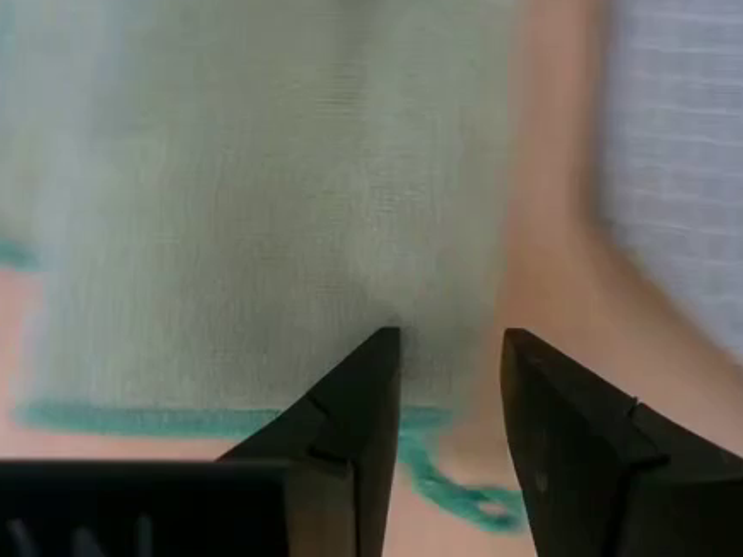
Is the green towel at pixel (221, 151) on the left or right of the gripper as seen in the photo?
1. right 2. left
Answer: 2
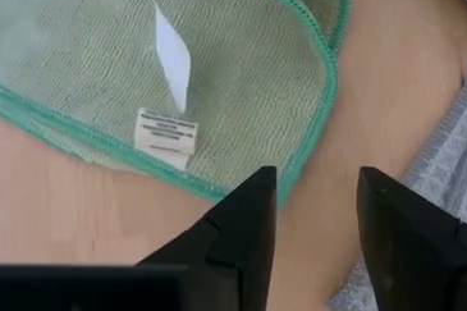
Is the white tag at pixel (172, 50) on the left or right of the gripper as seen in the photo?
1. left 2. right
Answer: 1
